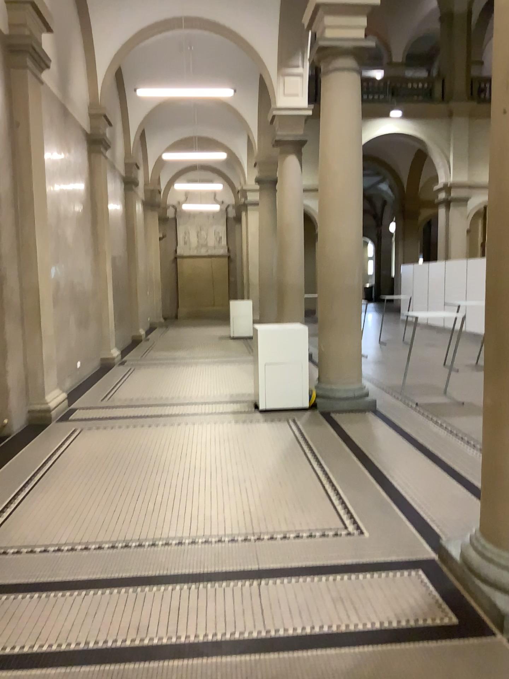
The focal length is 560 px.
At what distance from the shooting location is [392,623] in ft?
8.28

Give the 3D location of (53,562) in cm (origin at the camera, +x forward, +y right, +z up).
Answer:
(316, -112, -129)

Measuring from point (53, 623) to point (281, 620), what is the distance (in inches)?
41.2

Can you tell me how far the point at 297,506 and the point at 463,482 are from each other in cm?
132

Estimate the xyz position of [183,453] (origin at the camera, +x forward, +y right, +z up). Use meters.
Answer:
(4.96, -0.62, -1.07)

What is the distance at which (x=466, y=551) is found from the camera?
2.83m

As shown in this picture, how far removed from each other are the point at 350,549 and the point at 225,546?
28.3 inches

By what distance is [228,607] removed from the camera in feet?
8.84

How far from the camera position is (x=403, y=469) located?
4.46 metres

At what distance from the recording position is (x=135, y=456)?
4895mm

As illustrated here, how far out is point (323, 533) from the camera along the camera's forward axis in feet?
11.3

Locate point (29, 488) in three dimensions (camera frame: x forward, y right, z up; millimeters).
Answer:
(4219, -1675, -1165)

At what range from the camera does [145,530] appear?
353 cm

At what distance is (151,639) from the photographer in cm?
246

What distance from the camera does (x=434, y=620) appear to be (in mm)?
2523
